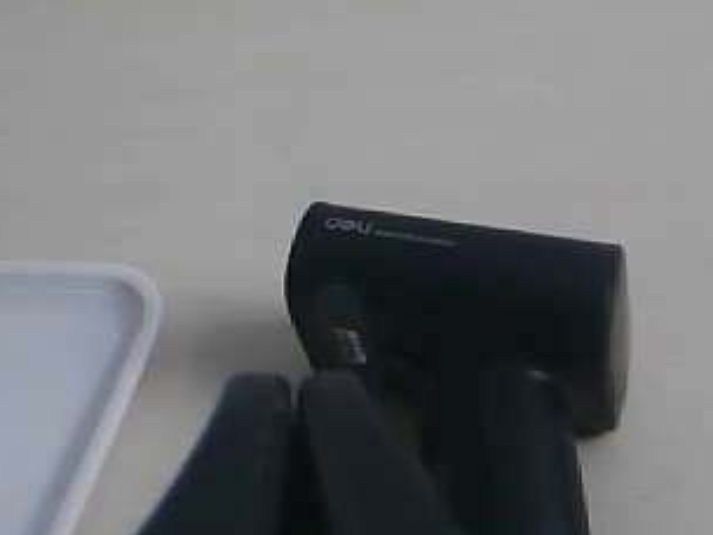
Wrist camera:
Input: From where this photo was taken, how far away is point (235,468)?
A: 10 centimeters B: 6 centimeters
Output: A: 10 centimeters
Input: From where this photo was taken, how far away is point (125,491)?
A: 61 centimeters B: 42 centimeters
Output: B: 42 centimeters
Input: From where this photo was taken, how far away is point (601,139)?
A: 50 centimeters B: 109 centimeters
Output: A: 50 centimeters
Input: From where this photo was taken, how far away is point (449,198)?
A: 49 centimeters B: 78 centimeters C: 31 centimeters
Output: A: 49 centimeters
